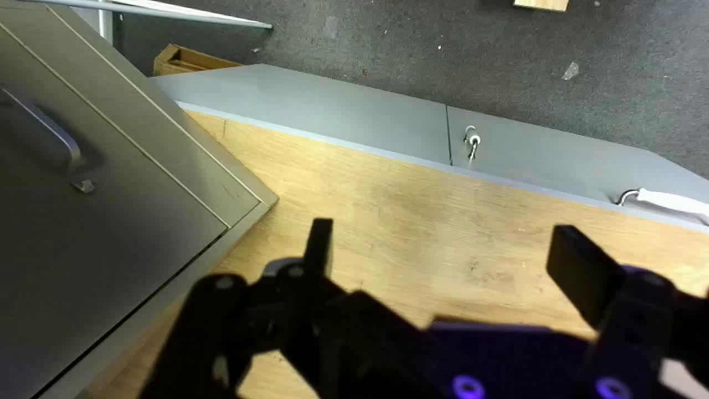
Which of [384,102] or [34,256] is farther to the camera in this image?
[384,102]

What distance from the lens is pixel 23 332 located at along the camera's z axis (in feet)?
0.781

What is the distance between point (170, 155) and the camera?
412 millimetres

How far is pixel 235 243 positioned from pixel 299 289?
316 mm

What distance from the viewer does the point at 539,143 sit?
0.785 metres

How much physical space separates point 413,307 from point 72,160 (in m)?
0.397

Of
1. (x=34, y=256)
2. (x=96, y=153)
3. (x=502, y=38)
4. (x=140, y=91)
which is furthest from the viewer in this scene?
(x=502, y=38)

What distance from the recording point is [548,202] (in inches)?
17.63

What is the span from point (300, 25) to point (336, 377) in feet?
3.359

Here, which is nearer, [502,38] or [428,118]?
[428,118]

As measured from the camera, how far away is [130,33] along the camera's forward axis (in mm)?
1080

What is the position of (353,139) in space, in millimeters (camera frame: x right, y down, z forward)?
(-5, -78, 511)

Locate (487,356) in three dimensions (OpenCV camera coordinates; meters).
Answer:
(0.027, 0.033, 0.085)

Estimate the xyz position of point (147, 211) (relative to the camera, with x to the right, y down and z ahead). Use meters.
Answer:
(-0.181, 0.009, 0.351)

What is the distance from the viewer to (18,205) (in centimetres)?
28.1

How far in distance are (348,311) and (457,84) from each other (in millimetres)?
972

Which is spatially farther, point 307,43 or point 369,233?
point 307,43

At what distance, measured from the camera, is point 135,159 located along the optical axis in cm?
37.9

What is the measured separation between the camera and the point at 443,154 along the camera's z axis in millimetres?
578

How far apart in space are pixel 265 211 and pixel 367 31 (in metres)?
0.671

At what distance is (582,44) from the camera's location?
90.7cm

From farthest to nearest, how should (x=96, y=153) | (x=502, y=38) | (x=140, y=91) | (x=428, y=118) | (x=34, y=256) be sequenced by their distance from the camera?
(x=502, y=38) → (x=428, y=118) → (x=140, y=91) → (x=96, y=153) → (x=34, y=256)

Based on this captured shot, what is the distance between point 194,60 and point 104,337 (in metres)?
0.863
